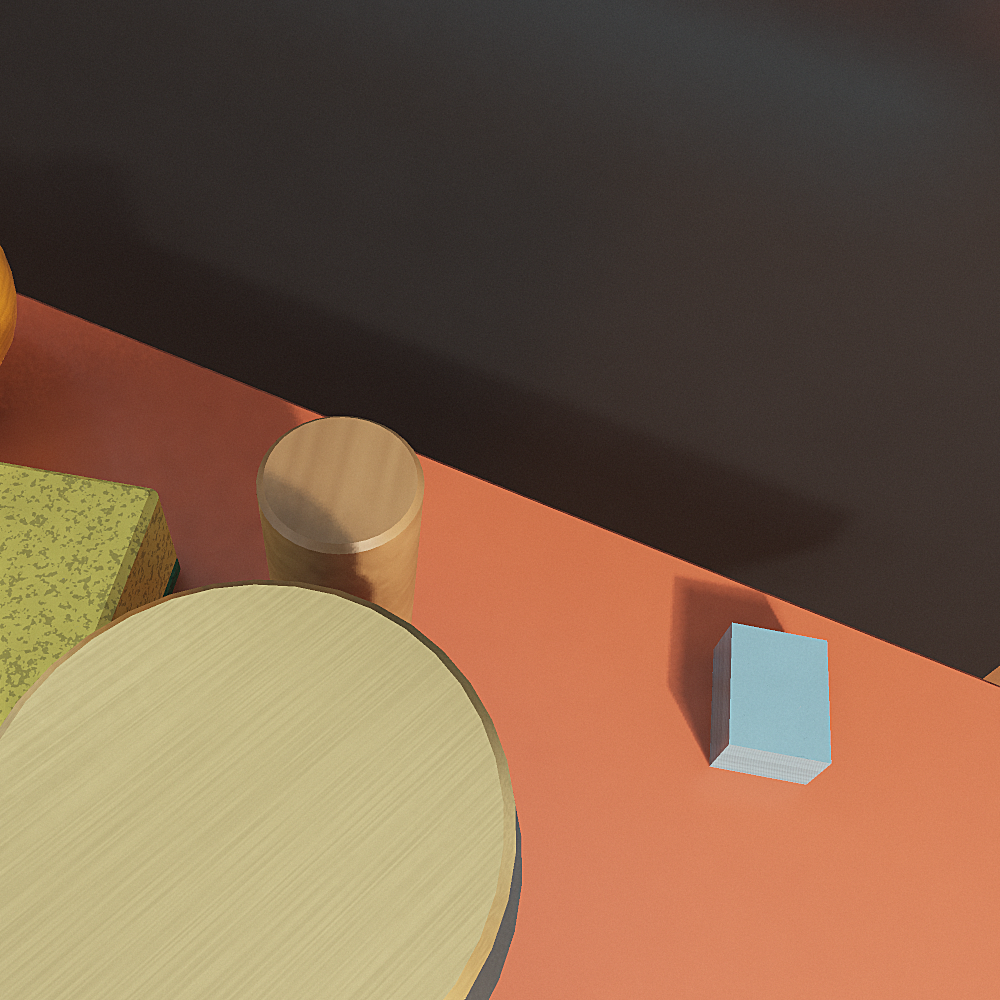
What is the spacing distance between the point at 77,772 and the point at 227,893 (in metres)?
0.027

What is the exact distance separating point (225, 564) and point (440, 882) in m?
0.172

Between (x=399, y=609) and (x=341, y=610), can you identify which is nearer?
(x=341, y=610)

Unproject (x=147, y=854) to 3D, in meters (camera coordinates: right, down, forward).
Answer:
(-0.047, 0.047, 0.134)

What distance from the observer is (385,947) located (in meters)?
0.131

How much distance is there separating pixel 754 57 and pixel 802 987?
1.000 ft

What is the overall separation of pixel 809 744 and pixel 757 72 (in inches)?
9.69

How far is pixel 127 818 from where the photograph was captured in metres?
0.136

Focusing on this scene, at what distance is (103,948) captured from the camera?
128 mm

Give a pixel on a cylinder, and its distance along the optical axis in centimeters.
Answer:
[344, 510], 20.1 centimeters

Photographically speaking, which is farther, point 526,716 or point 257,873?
point 526,716

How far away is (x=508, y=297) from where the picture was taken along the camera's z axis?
1.667 ft

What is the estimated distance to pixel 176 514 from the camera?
29.6 cm

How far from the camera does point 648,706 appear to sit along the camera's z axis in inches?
11.05

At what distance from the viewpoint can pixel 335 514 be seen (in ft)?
0.656

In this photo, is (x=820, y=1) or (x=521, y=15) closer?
(x=820, y=1)

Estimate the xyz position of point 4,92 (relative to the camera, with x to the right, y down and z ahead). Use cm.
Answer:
(-26.1, -21.5, 53.2)

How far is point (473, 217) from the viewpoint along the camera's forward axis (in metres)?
0.476
